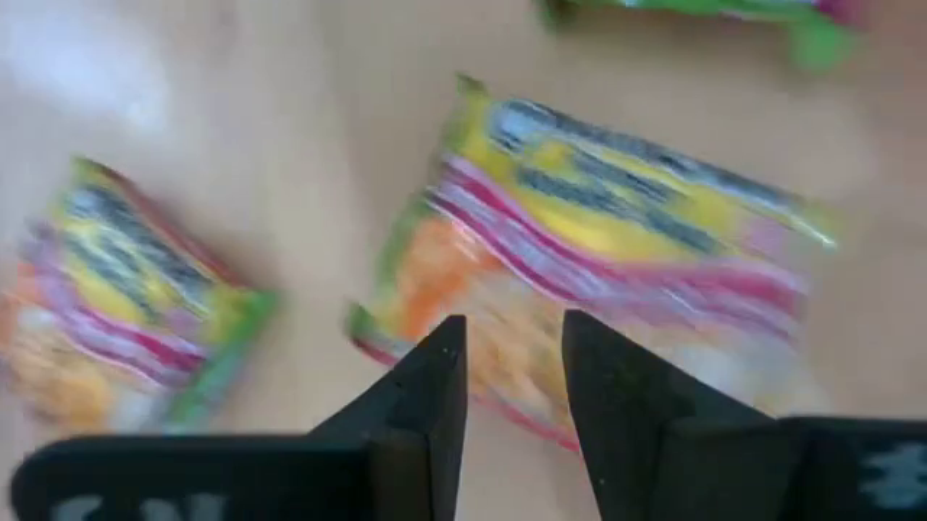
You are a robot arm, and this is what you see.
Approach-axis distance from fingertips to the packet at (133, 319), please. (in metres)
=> 0.079 m
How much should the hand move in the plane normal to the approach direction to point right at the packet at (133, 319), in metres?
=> 0.149 m to the left; 0.037 m down
